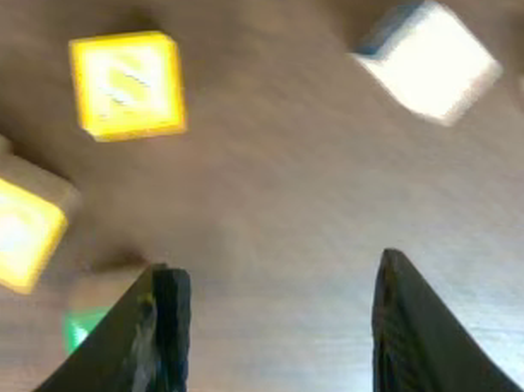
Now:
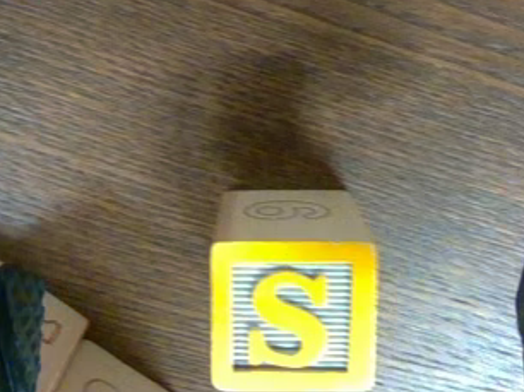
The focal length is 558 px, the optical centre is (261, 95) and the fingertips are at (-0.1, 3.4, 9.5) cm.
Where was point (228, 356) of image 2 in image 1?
[93, 113]
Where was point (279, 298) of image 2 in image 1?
[117, 72]
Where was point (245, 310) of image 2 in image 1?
[97, 84]
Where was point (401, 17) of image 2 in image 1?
out of view
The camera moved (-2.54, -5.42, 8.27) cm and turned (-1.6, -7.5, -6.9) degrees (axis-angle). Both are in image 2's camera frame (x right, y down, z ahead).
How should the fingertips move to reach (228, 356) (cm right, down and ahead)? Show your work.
Match in image 1: (93, 113)
Lens distortion: small
Without the rotation = (93, 113) rotated by (1.6, 7.5, 6.9) degrees = (170, 82)
Parallax in y = 82 - 356 = -274 px
Pixels from centre = 82 - 95 = -13 px
Depth = (focal length * move down - pixels from centre * move ahead) / parallax = (558 * (-5.42) - (-13) * 8.27) / (-274) = (-3024.36 - (-107.51)) / (-274) = -2916.85 / (-274) = 10.6 cm
Right of the camera = (x - centre x) * depth / focal length = (228 - 261) * 10.6 / 558 = -0.6 cm
Down from the camera = (y - centre y) * depth / focal length = (356 - 95) * 10.6 / 558 = 5.0 cm
Offset = (right, down, depth) - fingertips = (-0.6, 5.0, 10.6) - (-0.1, 3.4, 9.5) = (-0.5, 1.6, 1.1) cm
Is that point where the fingertips would close? no
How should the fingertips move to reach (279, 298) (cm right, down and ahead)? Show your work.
Match in image 1: (117, 72)
Lens distortion: small
Without the rotation = (117, 72) rotated by (1.6, 7.5, 6.9) degrees = (197, 45)
Parallax in y = 45 - 298 = -253 px
Pixels from centre = 45 - 95 = -50 px
Depth = (focal length * move down - pixels from centre * move ahead) / parallax = (558 * (-5.42) - (-50) * 8.27) / (-253) = (-3024.36 - (-413.5)) / (-253) = -2610.86 / (-253) = 10.3 cm
Right of the camera = (x - centre x) * depth / focal length = (279 - 261) * 10.3 / 558 = 0.3 cm
Down from the camera = (y - centre y) * depth / focal length = (298 - 95) * 10.3 / 558 = 3.7 cm
Offset = (right, down, depth) - fingertips = (0.3, 3.7, 10.3) - (-0.1, 3.4, 9.5) = (0.4, 0.3, 0.8) cm
Is that point where the fingertips would close? maybe
